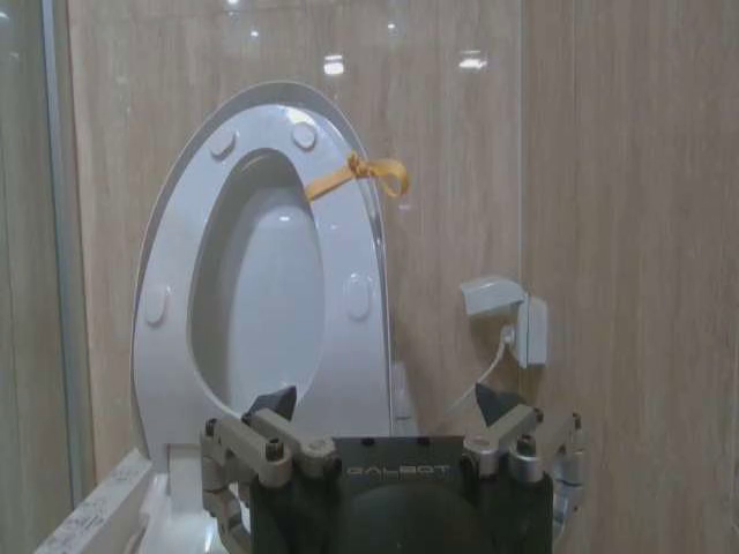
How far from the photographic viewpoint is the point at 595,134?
1.665 feet

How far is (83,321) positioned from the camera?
34.81 inches

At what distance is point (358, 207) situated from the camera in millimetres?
492

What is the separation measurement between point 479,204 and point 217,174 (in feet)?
1.707

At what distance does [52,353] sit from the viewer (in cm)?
84.6

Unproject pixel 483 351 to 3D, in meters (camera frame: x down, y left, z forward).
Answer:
(0.110, -0.237, 0.804)

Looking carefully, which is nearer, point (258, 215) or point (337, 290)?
point (337, 290)

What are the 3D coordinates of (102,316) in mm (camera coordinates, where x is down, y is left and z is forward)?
(60, 653, 889)

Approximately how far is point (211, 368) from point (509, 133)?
2.180ft

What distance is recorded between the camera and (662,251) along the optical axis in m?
0.388

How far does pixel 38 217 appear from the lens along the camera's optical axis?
824 mm

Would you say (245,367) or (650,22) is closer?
(650,22)

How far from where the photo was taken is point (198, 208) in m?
0.517

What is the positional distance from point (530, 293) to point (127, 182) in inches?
36.49

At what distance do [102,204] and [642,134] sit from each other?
1062mm

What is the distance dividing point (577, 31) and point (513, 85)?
23.2 centimetres

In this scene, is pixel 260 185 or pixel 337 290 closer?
pixel 337 290

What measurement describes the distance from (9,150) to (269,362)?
0.706m

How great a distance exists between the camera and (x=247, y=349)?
0.560 metres

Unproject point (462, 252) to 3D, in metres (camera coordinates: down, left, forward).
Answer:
(-0.051, -0.191, 0.800)

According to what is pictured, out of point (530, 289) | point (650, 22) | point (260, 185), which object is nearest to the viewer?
point (650, 22)

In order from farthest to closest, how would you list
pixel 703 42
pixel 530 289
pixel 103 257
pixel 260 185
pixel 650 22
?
1. pixel 103 257
2. pixel 530 289
3. pixel 260 185
4. pixel 650 22
5. pixel 703 42

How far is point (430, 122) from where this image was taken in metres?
0.801
